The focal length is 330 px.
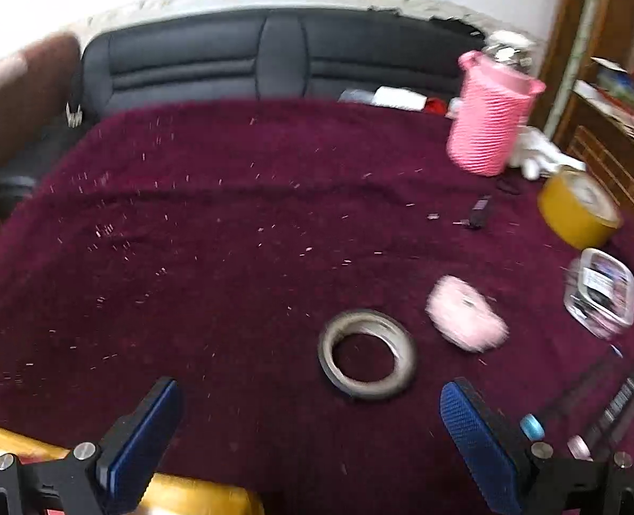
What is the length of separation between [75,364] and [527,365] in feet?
1.051

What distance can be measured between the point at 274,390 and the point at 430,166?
0.982ft

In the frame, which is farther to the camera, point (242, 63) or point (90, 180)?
point (242, 63)

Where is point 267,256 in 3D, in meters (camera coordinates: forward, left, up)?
(0.245, 0.037, 0.001)

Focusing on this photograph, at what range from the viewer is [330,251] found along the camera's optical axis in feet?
0.828

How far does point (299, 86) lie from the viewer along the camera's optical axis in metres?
1.106

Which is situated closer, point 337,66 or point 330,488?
point 330,488

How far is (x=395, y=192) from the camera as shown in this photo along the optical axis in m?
0.312

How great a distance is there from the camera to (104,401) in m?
0.156

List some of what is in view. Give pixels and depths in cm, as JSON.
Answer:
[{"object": "black sofa", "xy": [272, 59], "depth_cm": 105.2}, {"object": "black tape roll", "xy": [366, 353], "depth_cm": 19.6}]

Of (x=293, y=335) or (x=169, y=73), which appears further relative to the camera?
(x=169, y=73)

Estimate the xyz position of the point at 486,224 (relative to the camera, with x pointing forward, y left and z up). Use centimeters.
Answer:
(29.6, -16.9, 3.6)

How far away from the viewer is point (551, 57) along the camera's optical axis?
0.977m

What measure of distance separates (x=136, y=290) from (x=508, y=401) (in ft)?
0.897

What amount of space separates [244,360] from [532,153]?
438mm

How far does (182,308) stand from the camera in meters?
0.208

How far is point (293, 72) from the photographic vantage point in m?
1.080

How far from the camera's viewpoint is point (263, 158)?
339mm
